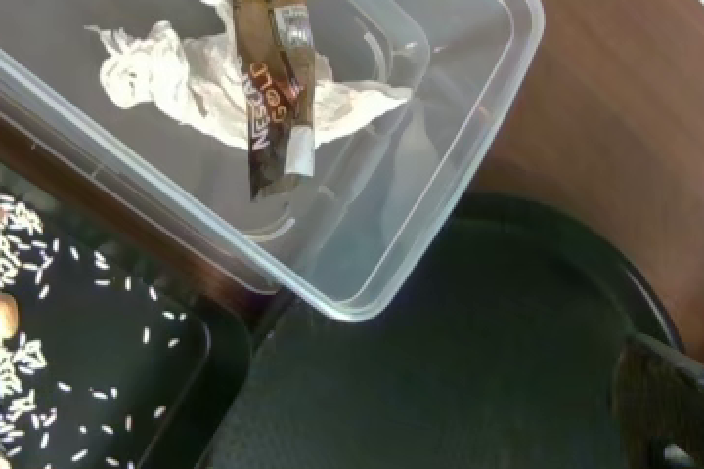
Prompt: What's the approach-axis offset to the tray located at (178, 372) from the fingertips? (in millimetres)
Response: Around 164 millimetres forward.

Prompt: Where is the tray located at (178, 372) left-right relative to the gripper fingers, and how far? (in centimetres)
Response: From here, 6.5 centimetres left.

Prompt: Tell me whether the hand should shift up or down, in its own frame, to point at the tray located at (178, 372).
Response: It's down.

